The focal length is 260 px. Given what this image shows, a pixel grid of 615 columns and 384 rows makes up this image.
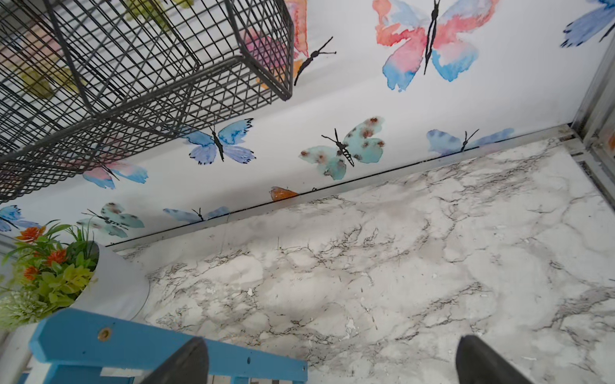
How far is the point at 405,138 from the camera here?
42.6 cm

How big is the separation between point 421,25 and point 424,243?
26.0 centimetres

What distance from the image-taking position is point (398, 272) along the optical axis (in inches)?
14.03

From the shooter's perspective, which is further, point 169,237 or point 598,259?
point 169,237

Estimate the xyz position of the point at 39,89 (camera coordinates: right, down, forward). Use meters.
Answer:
(-0.348, -0.123, 0.372)

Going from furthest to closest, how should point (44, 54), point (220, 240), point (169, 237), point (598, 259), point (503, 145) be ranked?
point (169, 237) → point (220, 240) → point (503, 145) → point (44, 54) → point (598, 259)

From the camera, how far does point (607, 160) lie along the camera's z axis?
1.153 ft

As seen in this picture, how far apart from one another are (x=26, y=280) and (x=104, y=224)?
0.241 m

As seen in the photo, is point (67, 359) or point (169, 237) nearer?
point (67, 359)

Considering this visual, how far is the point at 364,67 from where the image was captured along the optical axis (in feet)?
1.126

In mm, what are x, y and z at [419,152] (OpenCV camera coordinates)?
(197, -64, 447)

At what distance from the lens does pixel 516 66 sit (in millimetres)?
333

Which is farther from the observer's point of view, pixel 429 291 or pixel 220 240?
pixel 220 240

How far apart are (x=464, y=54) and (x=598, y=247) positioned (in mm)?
269

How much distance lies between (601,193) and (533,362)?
0.808 feet

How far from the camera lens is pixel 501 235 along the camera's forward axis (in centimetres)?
32.9

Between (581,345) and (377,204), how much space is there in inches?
11.02

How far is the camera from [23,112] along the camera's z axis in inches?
15.64

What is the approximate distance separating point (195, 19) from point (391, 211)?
1.137ft

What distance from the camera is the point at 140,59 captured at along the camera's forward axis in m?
0.329

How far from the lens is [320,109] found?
392mm

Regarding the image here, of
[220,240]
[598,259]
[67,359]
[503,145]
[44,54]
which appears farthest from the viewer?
[220,240]

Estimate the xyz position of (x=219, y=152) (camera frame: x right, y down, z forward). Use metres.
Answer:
(-0.147, -0.061, 0.458)
